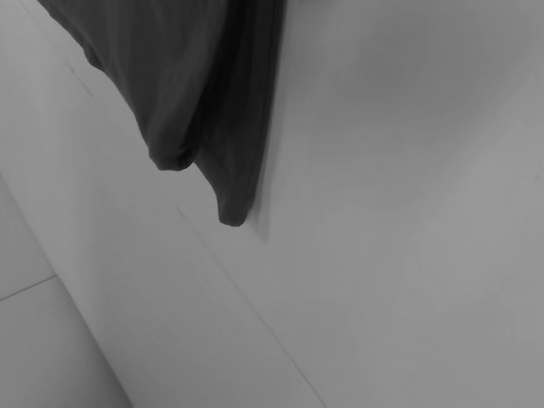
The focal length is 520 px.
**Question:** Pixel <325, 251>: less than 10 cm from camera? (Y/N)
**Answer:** N

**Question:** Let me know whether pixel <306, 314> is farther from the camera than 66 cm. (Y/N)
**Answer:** N

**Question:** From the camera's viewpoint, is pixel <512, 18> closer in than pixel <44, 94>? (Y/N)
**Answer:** Y

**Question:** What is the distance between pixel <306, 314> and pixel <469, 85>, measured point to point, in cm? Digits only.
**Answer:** 16

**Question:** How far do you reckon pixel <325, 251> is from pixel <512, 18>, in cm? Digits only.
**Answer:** 13

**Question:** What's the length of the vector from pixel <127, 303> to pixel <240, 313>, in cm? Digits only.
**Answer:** 29

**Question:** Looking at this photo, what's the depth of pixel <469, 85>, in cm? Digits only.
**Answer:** 15

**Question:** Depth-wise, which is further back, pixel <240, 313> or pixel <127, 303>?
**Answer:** pixel <127, 303>

